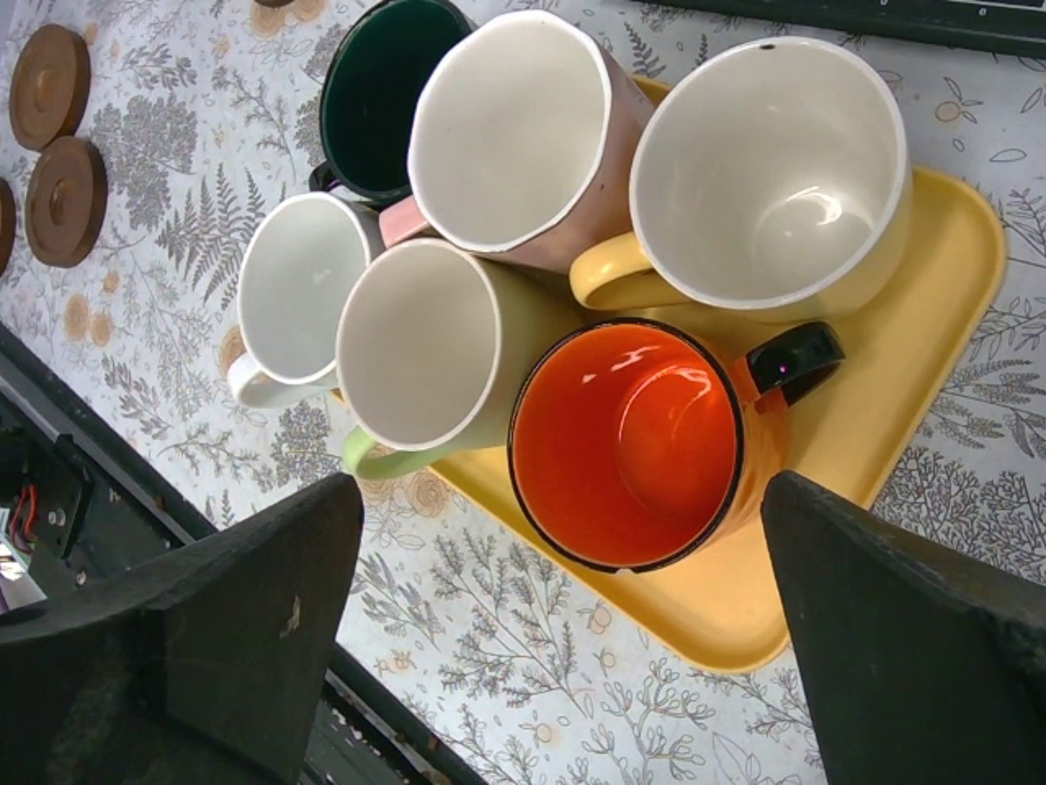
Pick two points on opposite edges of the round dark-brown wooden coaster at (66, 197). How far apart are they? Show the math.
Real span ≈ 10.6 cm
Edges: (54, 265), (77, 140)
Span in the image = sqrt((77 - 54)^2 + (265 - 140)^2) = 127 px
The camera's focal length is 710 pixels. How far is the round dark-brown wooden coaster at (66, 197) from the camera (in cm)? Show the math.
Distance = focal length * real span / span in the image = 710 * 10.6 / 127 = 59.3 cm
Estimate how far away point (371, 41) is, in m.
0.316
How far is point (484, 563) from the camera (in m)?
0.373
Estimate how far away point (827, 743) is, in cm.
11.5
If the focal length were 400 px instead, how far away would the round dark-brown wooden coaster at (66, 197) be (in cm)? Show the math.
Distance = focal length * real span / span in the image = 400 * 10.6 / 127 = 33.4 cm
